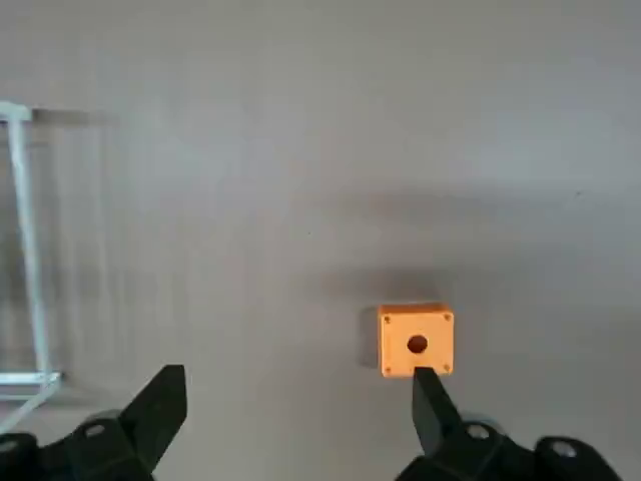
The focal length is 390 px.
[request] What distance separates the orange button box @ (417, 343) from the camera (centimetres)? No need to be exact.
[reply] 42 cm
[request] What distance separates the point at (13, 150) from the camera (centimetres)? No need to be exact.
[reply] 40 cm
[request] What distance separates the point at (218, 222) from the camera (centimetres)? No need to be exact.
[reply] 42 cm
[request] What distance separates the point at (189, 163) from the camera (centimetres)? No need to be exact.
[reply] 41 cm
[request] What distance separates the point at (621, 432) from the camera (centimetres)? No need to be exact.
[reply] 47 cm
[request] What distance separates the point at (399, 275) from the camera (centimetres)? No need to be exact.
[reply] 43 cm
